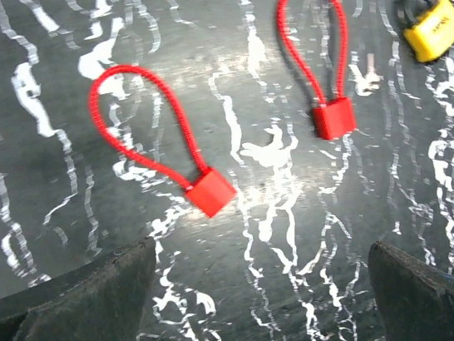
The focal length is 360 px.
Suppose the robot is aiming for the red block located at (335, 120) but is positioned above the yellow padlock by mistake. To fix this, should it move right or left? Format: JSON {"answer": "left"}
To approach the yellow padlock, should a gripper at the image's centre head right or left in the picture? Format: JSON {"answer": "right"}
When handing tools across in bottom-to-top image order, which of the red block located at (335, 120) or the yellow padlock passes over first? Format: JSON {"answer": "the red block"}
